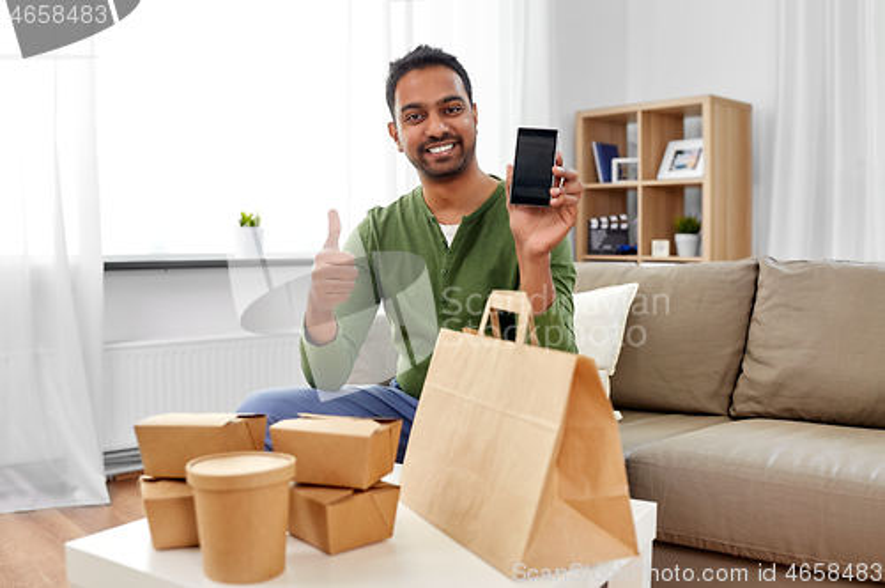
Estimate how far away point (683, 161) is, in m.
3.760
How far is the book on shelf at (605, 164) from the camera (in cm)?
400.4
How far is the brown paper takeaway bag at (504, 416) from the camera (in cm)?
79.3
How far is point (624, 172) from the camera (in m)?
3.977
